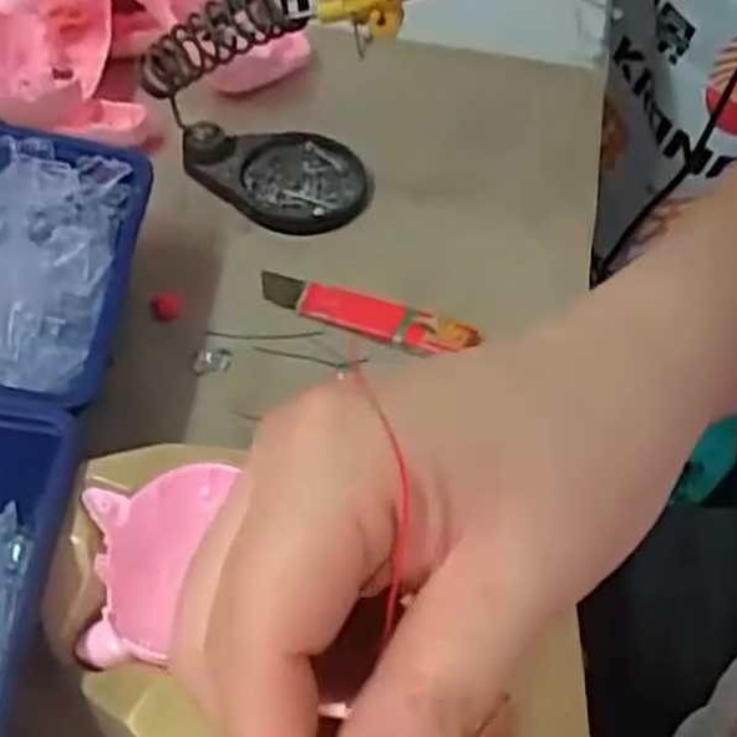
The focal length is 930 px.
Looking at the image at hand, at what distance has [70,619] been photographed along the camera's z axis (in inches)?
12.16

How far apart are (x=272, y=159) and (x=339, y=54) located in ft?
0.296

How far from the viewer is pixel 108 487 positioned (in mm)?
322

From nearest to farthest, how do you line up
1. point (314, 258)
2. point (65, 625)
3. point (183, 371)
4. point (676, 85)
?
point (65, 625) → point (183, 371) → point (314, 258) → point (676, 85)

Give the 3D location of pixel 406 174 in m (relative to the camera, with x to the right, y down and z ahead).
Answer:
(0.020, -0.100, 0.513)

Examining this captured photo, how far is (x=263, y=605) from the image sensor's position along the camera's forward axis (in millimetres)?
140

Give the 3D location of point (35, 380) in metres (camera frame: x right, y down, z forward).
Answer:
(-0.131, 0.006, 0.367)

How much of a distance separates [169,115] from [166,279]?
0.112 metres

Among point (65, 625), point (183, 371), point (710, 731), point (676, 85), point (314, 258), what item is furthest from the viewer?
point (676, 85)

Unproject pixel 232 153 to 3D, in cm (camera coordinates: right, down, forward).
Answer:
(-7.1, -10.8, 49.8)

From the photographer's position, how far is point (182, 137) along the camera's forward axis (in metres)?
0.497

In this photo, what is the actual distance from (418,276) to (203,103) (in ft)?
0.514

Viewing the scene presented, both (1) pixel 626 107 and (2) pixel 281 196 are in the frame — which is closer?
(2) pixel 281 196

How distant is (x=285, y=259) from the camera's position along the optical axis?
46.9cm

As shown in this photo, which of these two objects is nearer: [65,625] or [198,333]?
[65,625]

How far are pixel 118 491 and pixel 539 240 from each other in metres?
0.275

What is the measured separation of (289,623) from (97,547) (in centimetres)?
18.8

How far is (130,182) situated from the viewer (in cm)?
41.8

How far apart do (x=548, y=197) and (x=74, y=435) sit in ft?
0.990

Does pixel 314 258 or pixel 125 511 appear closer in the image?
pixel 125 511

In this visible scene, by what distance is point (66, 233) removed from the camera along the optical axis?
0.398m

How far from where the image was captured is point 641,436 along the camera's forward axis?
0.175 m

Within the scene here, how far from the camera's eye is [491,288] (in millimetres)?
482
